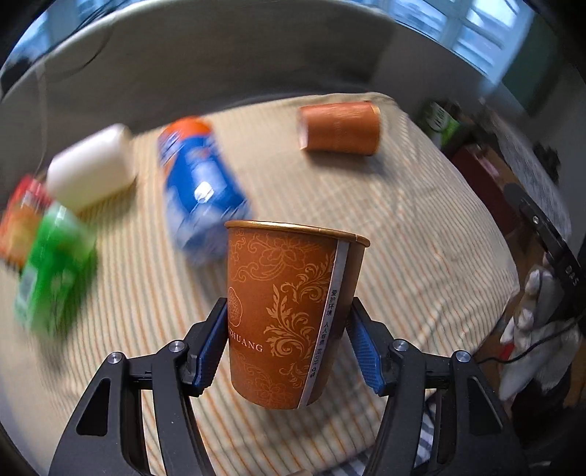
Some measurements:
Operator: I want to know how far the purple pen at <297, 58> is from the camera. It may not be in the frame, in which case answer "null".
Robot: null
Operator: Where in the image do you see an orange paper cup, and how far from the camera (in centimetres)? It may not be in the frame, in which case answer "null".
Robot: <289, 311>, 7.9 centimetres
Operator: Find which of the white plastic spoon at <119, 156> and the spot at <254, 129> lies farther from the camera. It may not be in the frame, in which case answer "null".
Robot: null
